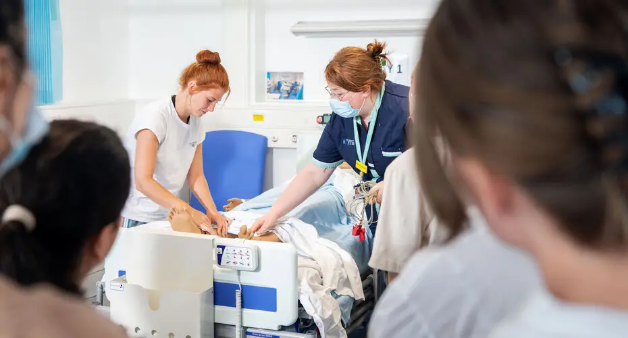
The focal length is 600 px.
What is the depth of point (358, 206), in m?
2.879
